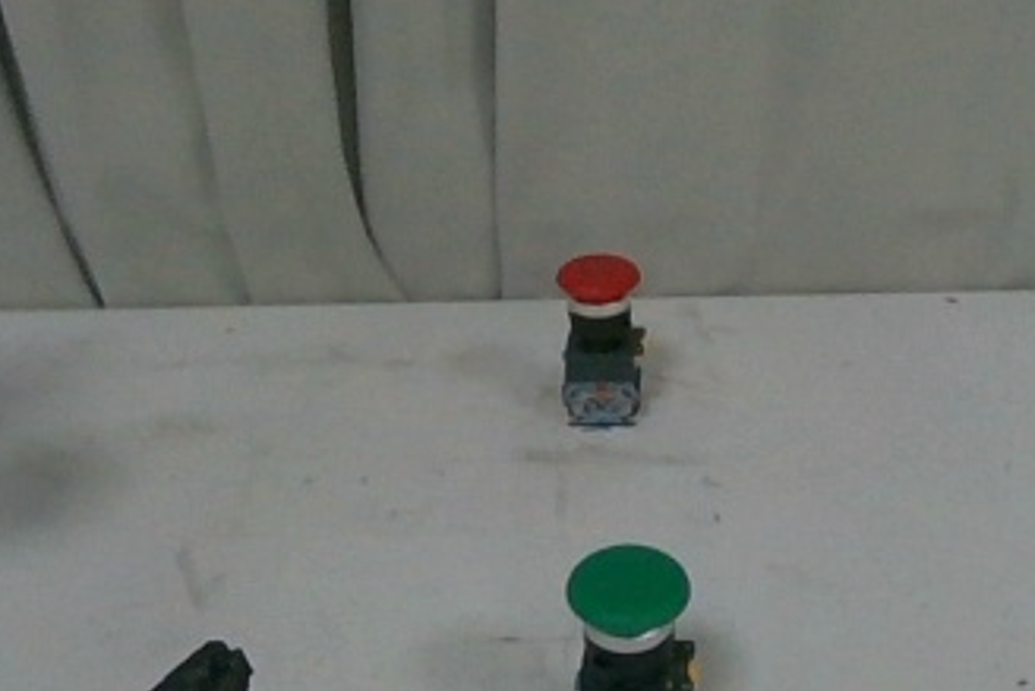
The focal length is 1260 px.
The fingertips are 26 centimeters off the table.
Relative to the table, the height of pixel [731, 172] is 8 centimeters.
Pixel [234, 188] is 8 centimeters above the table.
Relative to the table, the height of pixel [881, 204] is 6 centimeters.
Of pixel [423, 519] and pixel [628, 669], pixel [423, 519] is lower.
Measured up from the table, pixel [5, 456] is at 0 centimeters.
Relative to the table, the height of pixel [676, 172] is 8 centimeters.
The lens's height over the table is 33 centimeters.
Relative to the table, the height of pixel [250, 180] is 9 centimeters.
